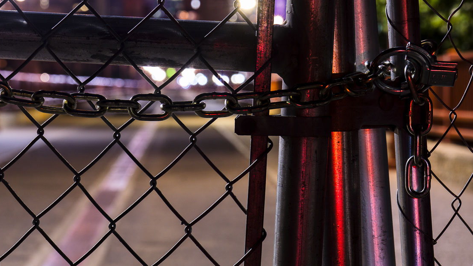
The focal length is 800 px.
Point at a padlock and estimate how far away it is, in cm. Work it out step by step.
Pixel: (431, 68)
Opposite edges: (406, 53), (453, 83)
Size in pixels = √((453 − 406)² + (83 − 53)²) = 56 px
Physical size ≈ 5.2 cm
Distance from the camera = focal length × physical size ÷ size in pixels = 800 × 5.2 ÷ 56 = 74.3 cm
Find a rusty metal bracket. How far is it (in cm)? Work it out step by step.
Pixel: (338, 120)
Opposite edges: (235, 131), (407, 107)
Size in pixels = √((407 − 235)² + (131 − 107)²) = 174 px
Physical size ≈ 16.5 cm
Distance from the camera = focal length × physical size ÷ size in pixels = 800 × 16.5 ÷ 174 = 75.9 cm
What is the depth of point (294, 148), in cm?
74.5
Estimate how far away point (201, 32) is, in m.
0.763
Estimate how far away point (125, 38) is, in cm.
75.9
